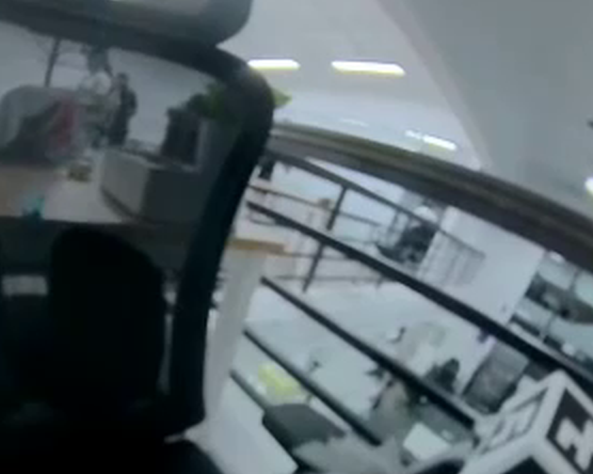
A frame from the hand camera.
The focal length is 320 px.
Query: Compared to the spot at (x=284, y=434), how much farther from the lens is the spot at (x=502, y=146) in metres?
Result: 3.5 m.
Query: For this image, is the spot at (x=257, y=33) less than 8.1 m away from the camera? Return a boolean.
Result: True
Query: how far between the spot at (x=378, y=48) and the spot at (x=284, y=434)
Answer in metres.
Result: 4.9 m.
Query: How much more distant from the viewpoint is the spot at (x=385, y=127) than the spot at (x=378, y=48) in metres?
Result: 0.9 m.
